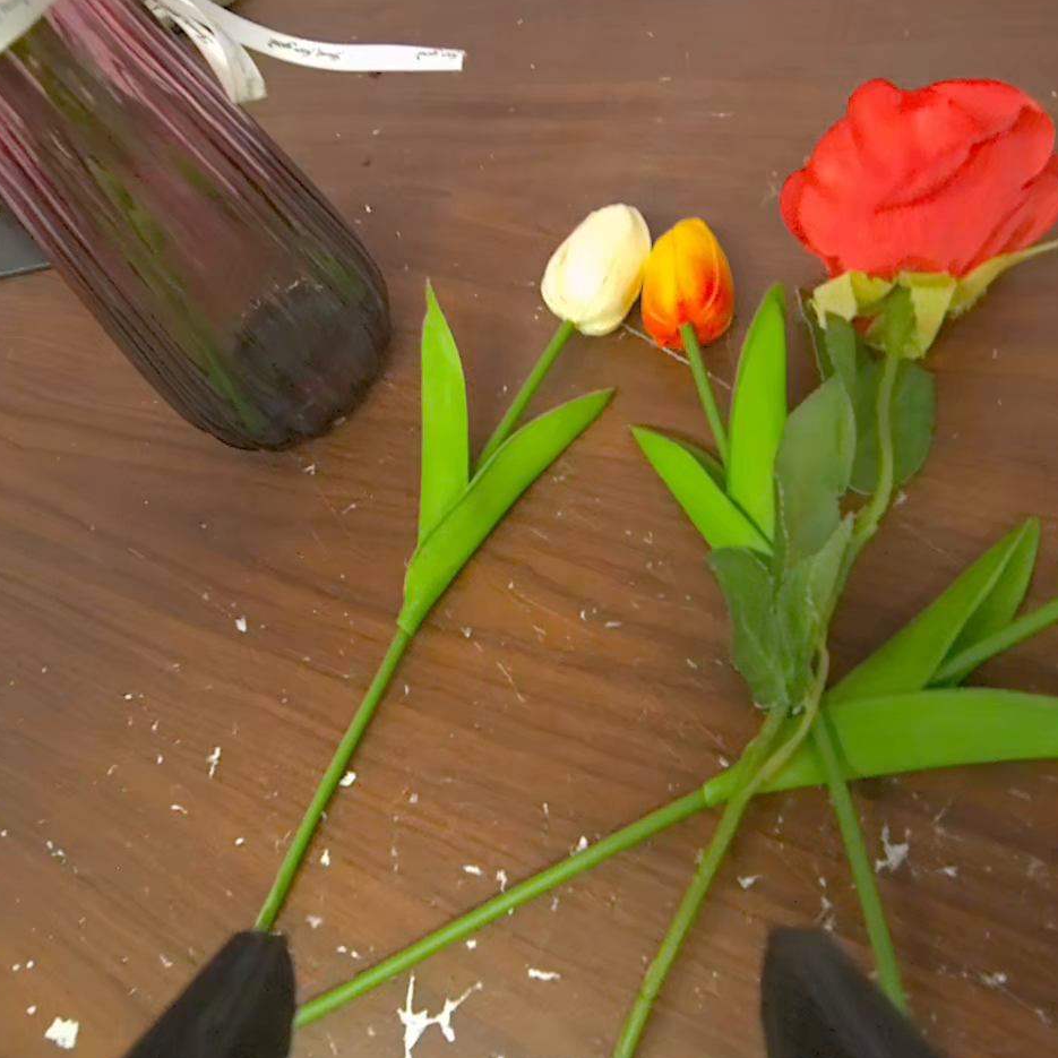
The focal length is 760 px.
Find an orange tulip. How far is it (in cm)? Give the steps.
Position in the image: (688, 267)
Endpoints: (678, 223), (690, 325)
Apparent size = sqrt((690 - 678)**2 + (325 - 223)**2) = 103 px
Real size ~ 3.7 cm
Depth = focal length * real size / apparent size = 760 * 3.7 / 103 = 27.3 cm
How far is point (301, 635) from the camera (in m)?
0.301
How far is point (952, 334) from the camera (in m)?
0.262
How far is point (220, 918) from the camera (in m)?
0.264
